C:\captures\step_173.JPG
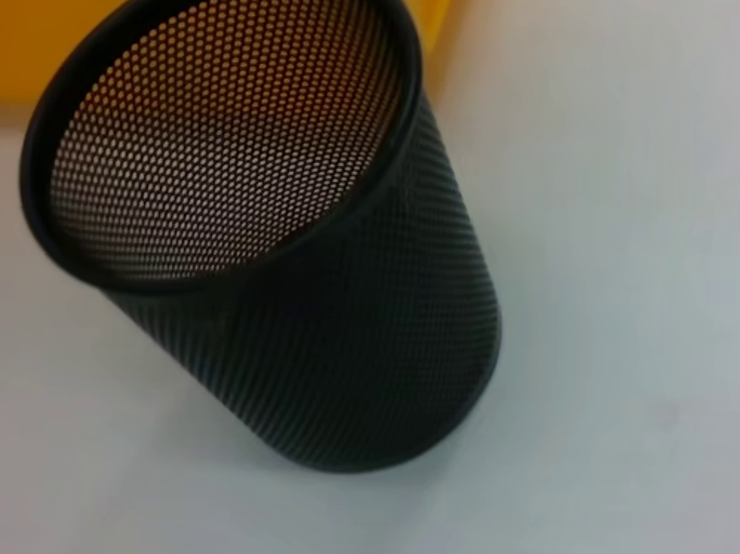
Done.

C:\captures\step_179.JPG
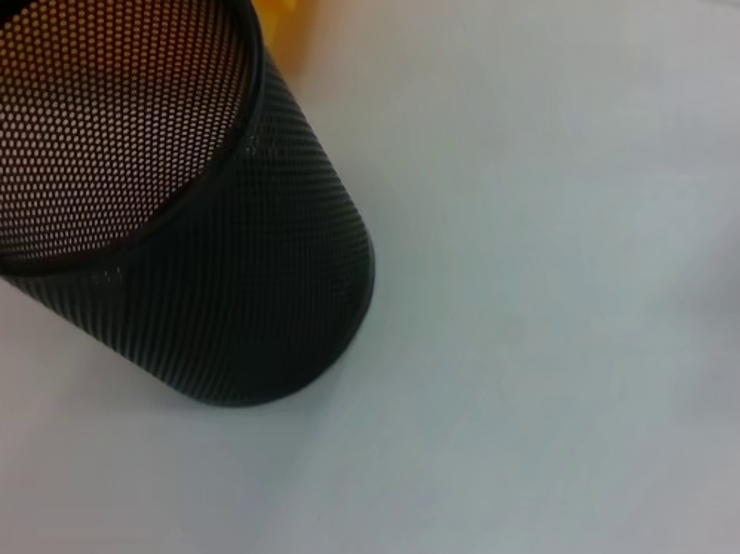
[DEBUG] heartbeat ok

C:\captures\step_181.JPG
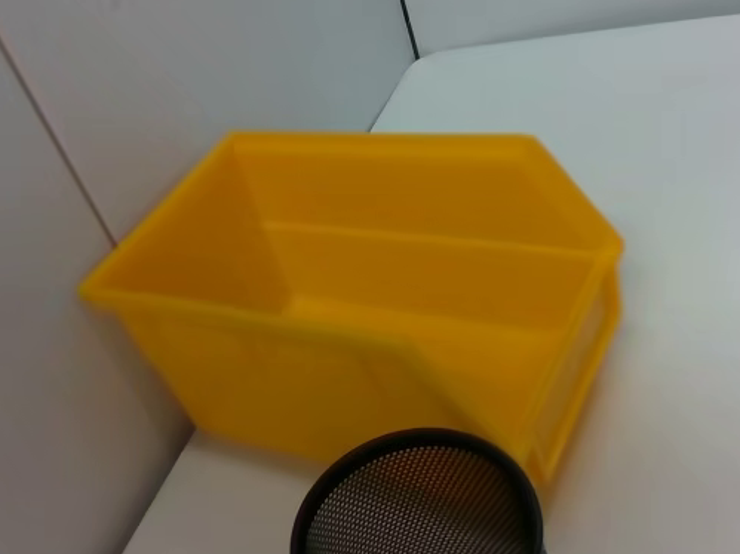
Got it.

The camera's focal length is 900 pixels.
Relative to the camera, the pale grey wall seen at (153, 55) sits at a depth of 0.484 meters.
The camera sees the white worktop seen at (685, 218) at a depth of 0.537 meters.
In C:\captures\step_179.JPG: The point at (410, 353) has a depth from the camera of 0.256 meters.
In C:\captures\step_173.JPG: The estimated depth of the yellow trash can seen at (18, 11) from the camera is 0.287 meters.
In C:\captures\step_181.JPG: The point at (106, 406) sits 0.457 meters from the camera.
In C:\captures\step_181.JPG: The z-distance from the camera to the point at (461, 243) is 0.475 meters.
